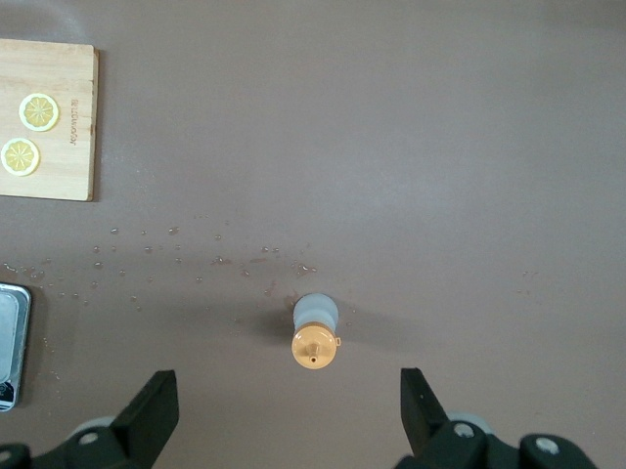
pixel of the bottle	<315, 332>
